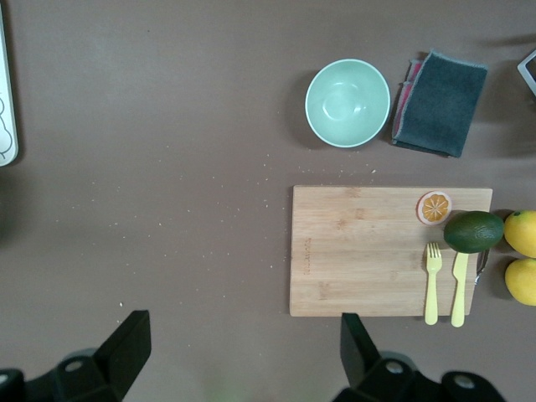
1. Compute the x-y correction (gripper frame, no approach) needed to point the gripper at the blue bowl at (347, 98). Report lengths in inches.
Go 5.1in right and 7.0in up.
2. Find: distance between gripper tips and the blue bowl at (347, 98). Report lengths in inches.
About 16.1in.
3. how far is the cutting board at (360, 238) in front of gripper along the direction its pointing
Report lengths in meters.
0.375m from the fingertips.
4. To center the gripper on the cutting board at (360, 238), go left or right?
Right, as far as I can tell.
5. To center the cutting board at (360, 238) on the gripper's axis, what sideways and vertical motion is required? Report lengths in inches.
Move 6.5in right and 1.7in down.
